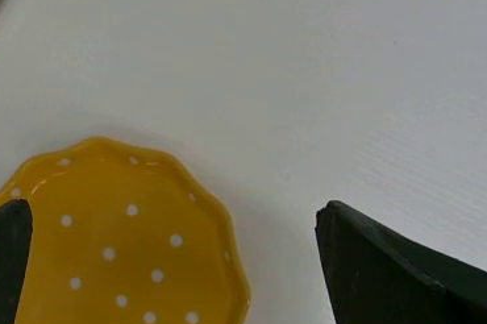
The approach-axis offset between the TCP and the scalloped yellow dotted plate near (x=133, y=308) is 2.1 in.
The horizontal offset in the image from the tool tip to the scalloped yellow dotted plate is 1.1 in left.
